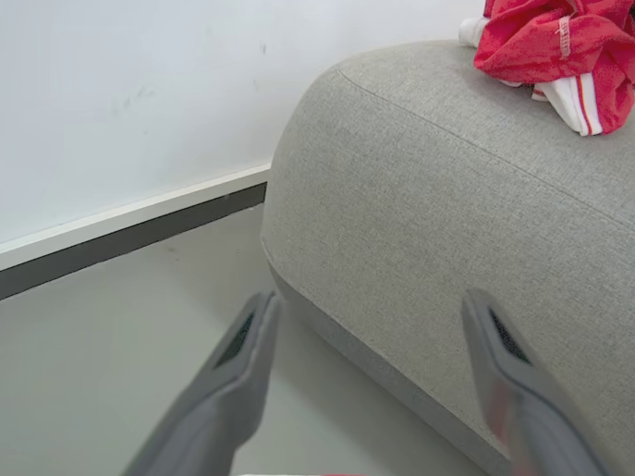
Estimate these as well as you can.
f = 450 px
Could you estimate how far the seat at 600,267 is from the camera? Use inches. Return JSON.

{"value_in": 11}

Estimate how far from the lens point 535,333 is. Use inches. Return JSON.

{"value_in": 12}

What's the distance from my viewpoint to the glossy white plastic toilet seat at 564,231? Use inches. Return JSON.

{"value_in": null}

